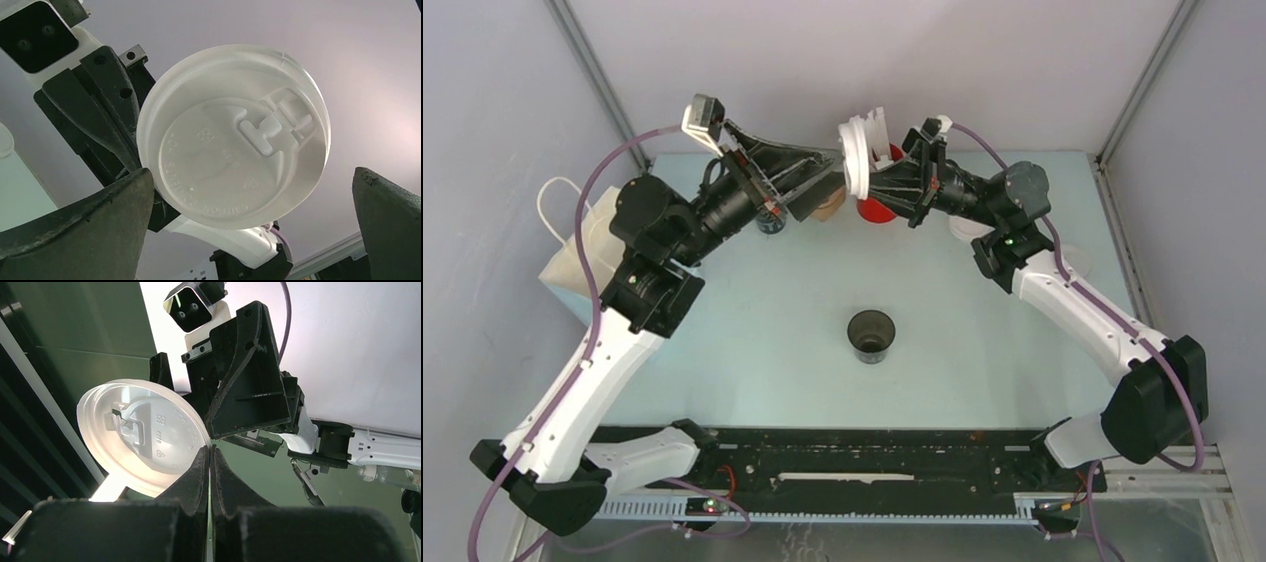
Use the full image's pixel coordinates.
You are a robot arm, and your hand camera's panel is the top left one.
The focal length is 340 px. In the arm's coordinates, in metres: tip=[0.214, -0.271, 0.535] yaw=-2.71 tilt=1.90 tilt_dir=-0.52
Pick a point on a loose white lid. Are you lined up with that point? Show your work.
Loose white lid: pixel (231, 140)
Going straight down, the gripper lands at: (252, 174)
Gap right in the picture ≈ -0.018 m
Gap up in the picture ≈ -0.005 m (measured parallel to the ground, though from here the point appears above the landing spot)
Picture right, in the arm's axes = (cos(yaw), sin(yaw)) = (cos(-2.71), sin(-2.71)) = (-0.908, -0.418)
Picture up, in the arm's axes = (-sin(yaw), cos(yaw)) = (0.418, -0.908)
Move = gap right · picture right + gap up · picture up = -0.018 · (-0.908, -0.418) + (-0.005) · (0.418, -0.908) = (0.014, 0.012) m
Target = tip + move = (0.214, -0.271) + (0.014, 0.012) = (0.228, -0.259) m
Distance to move = √(0.014² + 0.012²) = 0.018 m
Lined up (within 0.02 m)? 0.018 < 0.02, so yes
